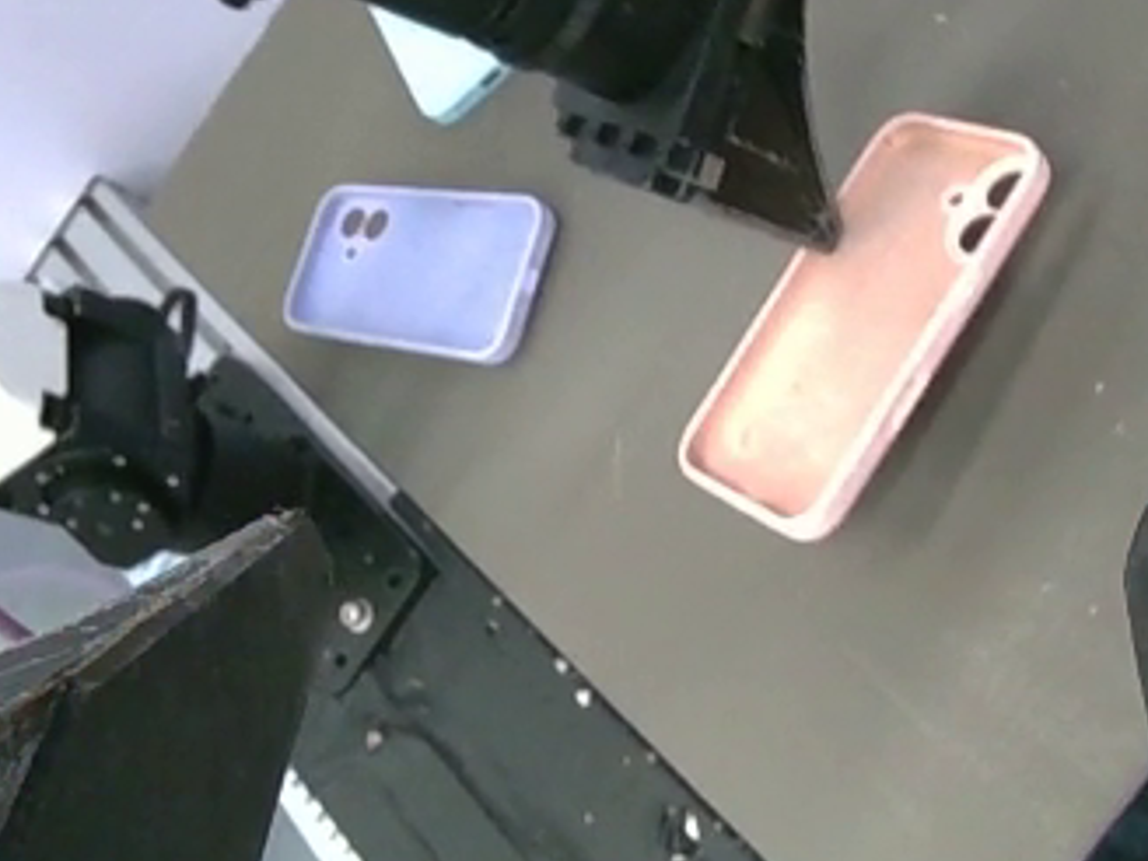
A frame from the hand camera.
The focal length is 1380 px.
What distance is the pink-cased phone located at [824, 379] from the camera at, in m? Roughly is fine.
0.49 m
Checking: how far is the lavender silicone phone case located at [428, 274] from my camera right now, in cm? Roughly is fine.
63 cm
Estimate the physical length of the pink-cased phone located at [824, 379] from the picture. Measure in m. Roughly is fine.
0.16 m
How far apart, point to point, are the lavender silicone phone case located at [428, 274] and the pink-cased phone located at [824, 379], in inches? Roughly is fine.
9 in
